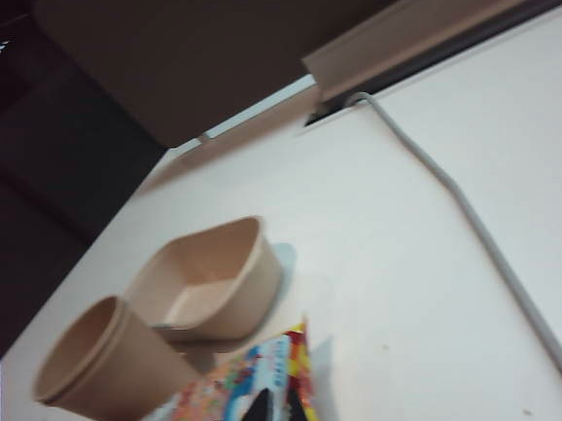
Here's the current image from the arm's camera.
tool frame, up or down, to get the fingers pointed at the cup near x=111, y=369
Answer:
Down
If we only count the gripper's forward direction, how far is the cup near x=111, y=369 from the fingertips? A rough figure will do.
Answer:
Approximately 5in
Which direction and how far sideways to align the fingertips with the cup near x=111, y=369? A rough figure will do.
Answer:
5in to the left
